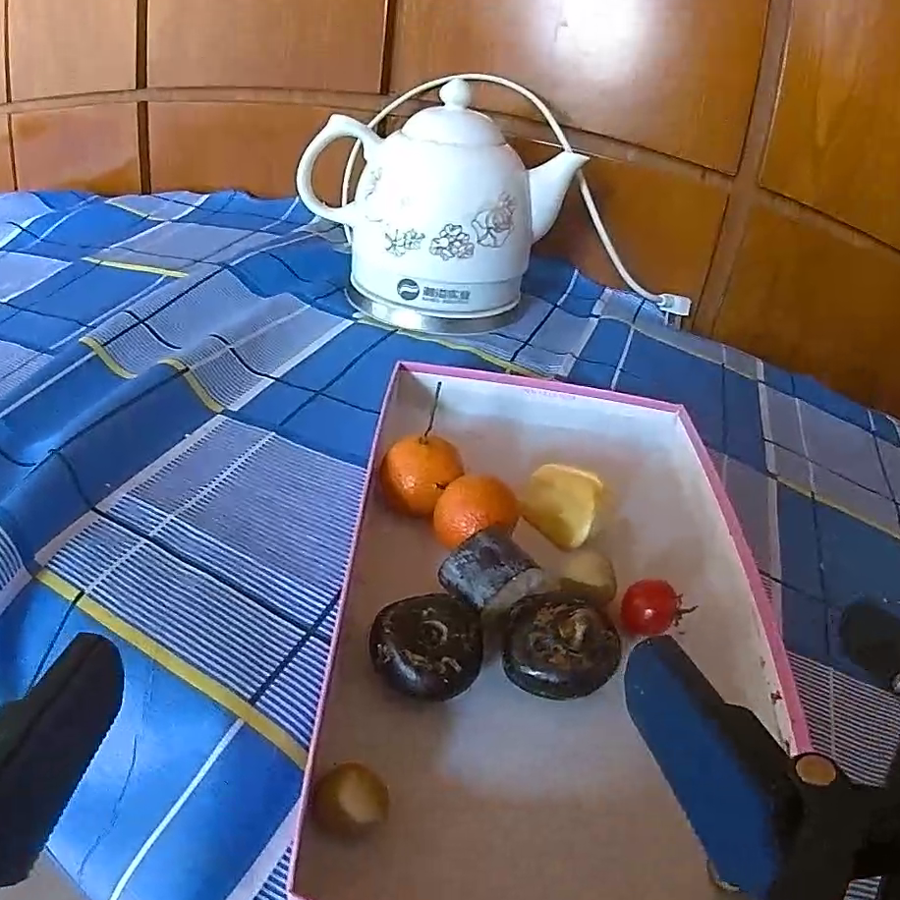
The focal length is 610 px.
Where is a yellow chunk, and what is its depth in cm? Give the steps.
Position in the image: (565, 495)
Edges: (547, 538), (577, 466)
Size in pixels = √((577 - 547)² + (538 - 466)²) = 78 px
Physical size ≈ 3.9 cm
Distance from the camera = focal length · physical size / size in pixels = 610 · 3.9 / 78 = 30.5 cm
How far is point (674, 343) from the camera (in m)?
0.506
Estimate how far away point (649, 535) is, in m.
0.300
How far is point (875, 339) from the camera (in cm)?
45.9
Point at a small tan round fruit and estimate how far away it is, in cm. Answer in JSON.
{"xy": [347, 797], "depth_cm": 16.7}
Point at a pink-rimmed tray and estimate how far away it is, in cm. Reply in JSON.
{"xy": [533, 815], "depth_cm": 18.4}
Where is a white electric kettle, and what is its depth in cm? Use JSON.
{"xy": [445, 216], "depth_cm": 41.8}
